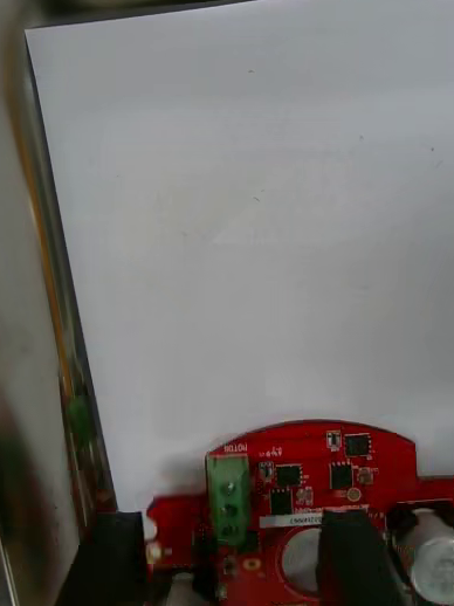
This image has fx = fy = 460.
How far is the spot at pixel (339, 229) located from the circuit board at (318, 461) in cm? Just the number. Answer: 5.9
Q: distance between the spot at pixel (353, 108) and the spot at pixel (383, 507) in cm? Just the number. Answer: 9.8
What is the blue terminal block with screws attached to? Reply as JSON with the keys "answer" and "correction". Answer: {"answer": "a red circuit board", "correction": "the terminal block is green, not blue"}
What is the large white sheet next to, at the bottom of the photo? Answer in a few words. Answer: A red circuit board
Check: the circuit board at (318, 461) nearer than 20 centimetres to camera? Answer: Yes
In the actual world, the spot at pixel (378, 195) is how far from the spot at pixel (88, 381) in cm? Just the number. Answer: 8.6
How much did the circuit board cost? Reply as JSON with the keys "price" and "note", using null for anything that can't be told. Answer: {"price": null, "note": "The photo doesn't show what the circuit board cost."}
